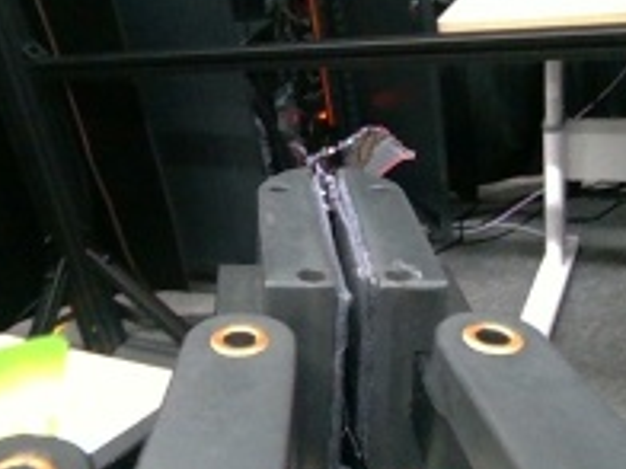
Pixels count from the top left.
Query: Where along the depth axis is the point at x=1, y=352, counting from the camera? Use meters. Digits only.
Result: 0.308
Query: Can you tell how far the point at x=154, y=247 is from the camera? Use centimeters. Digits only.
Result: 170.4
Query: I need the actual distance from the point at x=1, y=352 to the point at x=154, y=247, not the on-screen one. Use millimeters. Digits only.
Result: 1418
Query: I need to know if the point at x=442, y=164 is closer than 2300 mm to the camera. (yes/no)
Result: Yes.
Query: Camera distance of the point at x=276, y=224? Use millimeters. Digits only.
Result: 92
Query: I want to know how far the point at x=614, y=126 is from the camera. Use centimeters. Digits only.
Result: 156.3
